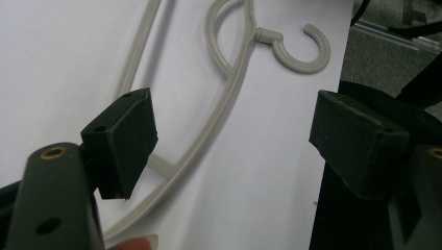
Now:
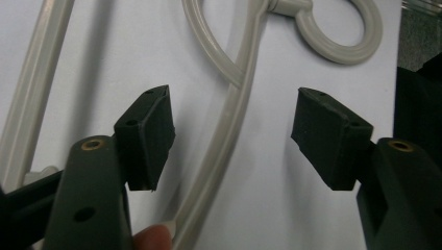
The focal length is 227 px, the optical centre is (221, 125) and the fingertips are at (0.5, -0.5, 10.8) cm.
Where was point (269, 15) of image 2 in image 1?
[256, 43]
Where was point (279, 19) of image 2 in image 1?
[263, 46]
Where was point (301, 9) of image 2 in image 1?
[276, 40]
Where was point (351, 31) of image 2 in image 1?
[311, 53]
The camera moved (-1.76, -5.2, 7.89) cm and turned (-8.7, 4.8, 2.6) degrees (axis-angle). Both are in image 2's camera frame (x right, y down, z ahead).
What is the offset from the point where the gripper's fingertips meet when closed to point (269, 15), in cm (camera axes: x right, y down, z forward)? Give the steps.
Same point in image 1: (256, 43)
Lens distortion: small
Corrected for the turn = (256, 43) rotated by (8.7, -4.8, -2.6) degrees = (234, 1)
Disparity in x = 234 − 269 = -35 px
Pixels from centre = 234 − 221 = 13 px
Depth = (focal length × move right − pixels from centre × move ahead) / disparity = (227 × (-1.76) − 13 × 7.89) / (-35) = (-399.52 − 102.57) / (-35) = -502.09 / (-35) = 14.3 cm
Right of the camera = (x − centre x) × depth / focal length = (269 − 221) × 14.3 / 227 = 3.0 cm
Down from the camera = (y − centre y) × depth / focal length = (15 − 125) × 14.3 / 227 = -6.9 cm
Offset = (right, down, depth) − fingertips = (3.0, -6.9, 14.3) − (0.5, -0.5, 10.8) = (2.5, -6.4, 3.5) cm
If I closed now, would that point be between the fingertips? no
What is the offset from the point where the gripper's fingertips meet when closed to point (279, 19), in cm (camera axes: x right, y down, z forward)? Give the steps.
Same point in image 1: (263, 46)
Lens distortion: small
Corrected for the turn = (263, 46) rotated by (8.7, -4.8, -2.6) degrees = (241, 5)
Disparity in x = 241 − 279 = -38 px
Pixels from centre = 241 − 221 = 20 px
Depth = (focal length × move right − pixels from centre × move ahead) / disparity = (227 × (-1.76) − 20 × 7.89) / (-38) = (-399.52 − 157.8) / (-38) = -557.32 / (-38) = 14.7 cm
Right of the camera = (x − centre x) × depth / focal length = (279 − 221) × 14.7 / 227 = 3.8 cm
Down from the camera = (y − centre y) × depth / focal length = (19 − 125) × 14.7 / 227 = -6.9 cm
Offset = (right, down, depth) − fingertips = (3.8, -6.9, 14.7) − (0.5, -0.5, 10.8) = (3.3, -6.4, 3.9) cm
If I closed now, would that point be between the fingertips? no
